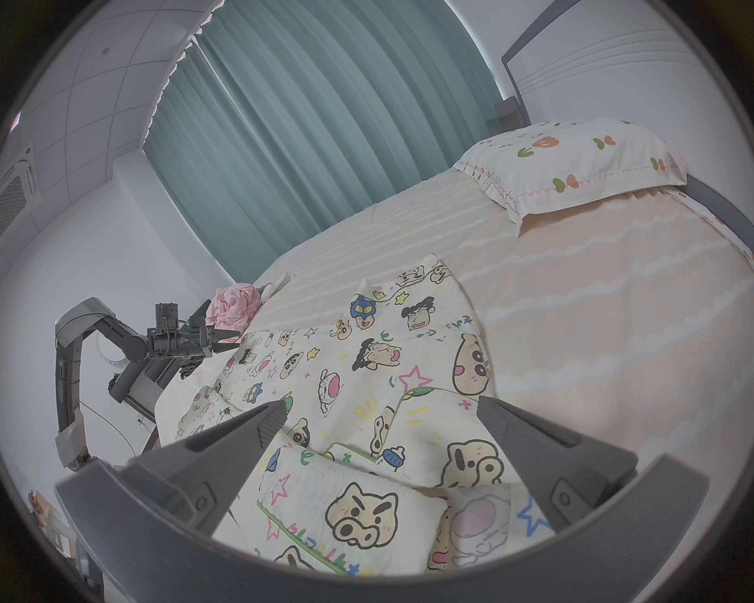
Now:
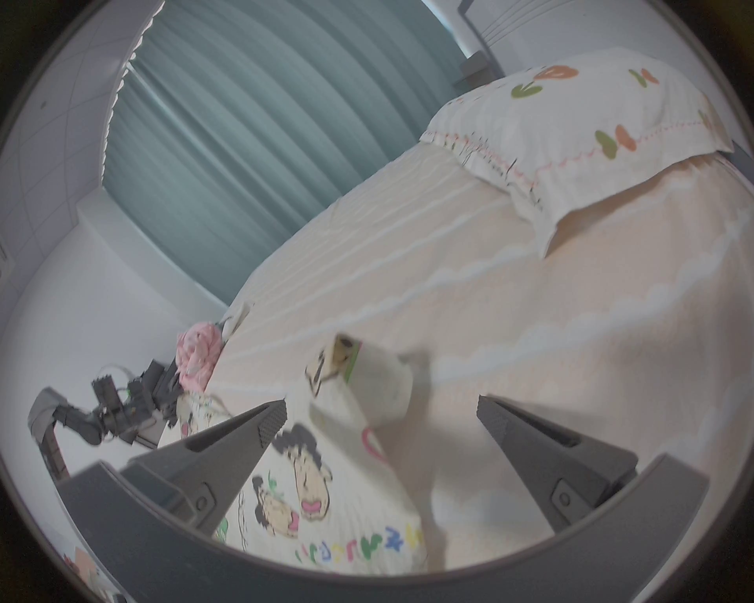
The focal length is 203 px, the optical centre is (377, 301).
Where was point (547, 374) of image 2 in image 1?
[514, 271]
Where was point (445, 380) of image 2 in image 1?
[469, 277]
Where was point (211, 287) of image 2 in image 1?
[231, 267]
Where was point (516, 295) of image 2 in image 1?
[502, 249]
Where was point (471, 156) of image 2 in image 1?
[489, 186]
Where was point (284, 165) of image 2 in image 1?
[327, 166]
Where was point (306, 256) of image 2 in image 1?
[352, 242]
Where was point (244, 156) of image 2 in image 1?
[292, 151]
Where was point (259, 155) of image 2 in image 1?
[307, 154]
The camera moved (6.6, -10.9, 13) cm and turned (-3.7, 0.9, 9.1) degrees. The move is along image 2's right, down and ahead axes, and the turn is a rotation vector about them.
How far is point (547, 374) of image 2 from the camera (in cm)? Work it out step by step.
Match in image 1: (514, 271)
Lens distortion: too large to triangulate
Estimated depth: about 7.8 cm
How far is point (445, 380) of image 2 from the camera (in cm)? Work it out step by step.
Match in image 1: (469, 277)
Lens distortion: small
With the camera's turn undone = (469, 277) rotated by (3.7, -0.9, -9.1) degrees = (460, 250)
Parallax in y = 250 - 380 = -130 px
Pixels from centre = 250 - 301 = -51 px
Depth = (focal length * move down - pixels from centre * move ahead) / parallax = (203 * (-10.9) - (-51) * 13) / (-130) = (-2212.7 - (-663)) / (-130) = -1549.7 / (-130) = 11.9 cm
